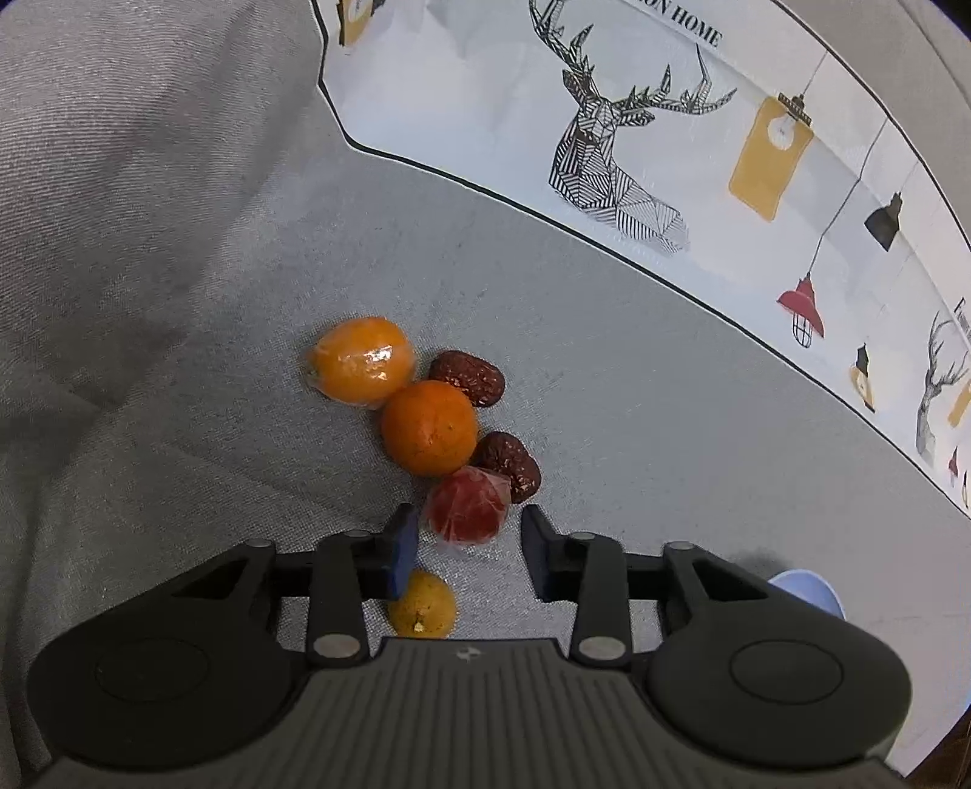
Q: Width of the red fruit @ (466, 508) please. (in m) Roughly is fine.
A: 0.03 meters
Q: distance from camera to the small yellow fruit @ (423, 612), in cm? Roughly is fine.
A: 15 centimeters
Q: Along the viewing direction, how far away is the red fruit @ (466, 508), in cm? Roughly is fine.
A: 17 centimeters
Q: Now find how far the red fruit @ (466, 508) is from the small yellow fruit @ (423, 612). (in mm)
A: 42 millimeters
